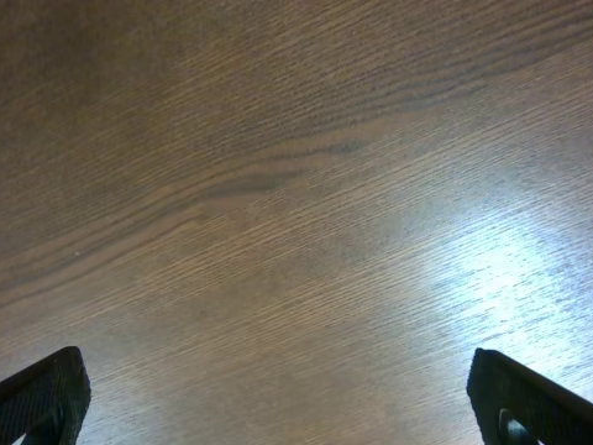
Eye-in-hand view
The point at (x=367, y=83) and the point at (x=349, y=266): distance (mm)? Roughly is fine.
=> 107 millimeters.
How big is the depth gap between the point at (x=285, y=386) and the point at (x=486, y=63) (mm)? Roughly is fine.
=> 51 millimeters.
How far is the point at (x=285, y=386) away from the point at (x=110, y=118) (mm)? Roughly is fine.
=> 201 millimeters.
